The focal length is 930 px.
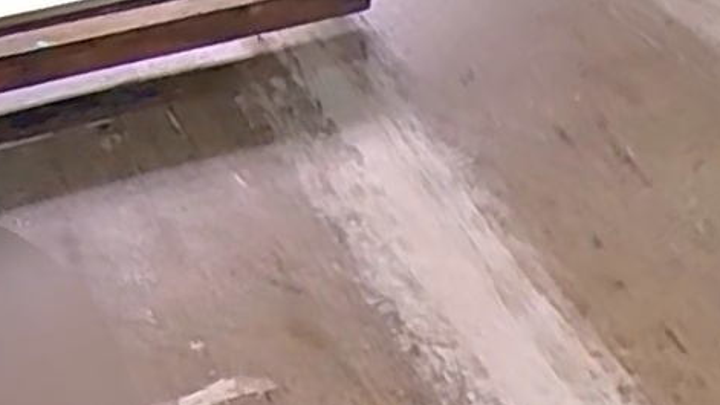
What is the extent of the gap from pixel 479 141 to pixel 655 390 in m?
0.238

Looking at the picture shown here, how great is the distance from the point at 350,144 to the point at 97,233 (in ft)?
0.698

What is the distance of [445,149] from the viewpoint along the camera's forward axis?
2.427 feet

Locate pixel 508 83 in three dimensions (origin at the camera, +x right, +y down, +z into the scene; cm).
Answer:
(12.0, -9.9, 79.2)

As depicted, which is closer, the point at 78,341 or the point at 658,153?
the point at 78,341

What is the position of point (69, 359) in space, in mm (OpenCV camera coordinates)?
(-186, 101, 582)

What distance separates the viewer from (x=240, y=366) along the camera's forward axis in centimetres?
58.3

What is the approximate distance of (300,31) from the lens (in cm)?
84.0

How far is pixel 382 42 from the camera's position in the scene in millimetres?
849

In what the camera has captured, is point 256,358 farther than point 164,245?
No

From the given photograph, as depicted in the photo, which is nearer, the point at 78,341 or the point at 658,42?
the point at 78,341

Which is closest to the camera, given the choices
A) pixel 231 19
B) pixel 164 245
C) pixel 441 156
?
pixel 164 245

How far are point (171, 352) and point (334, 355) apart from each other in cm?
10.3

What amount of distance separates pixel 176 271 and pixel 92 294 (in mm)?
60

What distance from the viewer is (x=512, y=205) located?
27.57 inches

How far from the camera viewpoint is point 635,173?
73.6cm

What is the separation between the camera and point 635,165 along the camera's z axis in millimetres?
742

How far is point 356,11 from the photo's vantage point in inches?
33.82

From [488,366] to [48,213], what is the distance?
331mm

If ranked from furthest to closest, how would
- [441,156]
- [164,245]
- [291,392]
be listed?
[441,156] → [164,245] → [291,392]

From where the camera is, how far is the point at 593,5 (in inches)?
34.96

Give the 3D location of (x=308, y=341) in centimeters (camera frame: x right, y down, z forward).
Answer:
(-3.4, 8.9, 60.1)

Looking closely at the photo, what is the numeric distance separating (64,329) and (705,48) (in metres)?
0.586
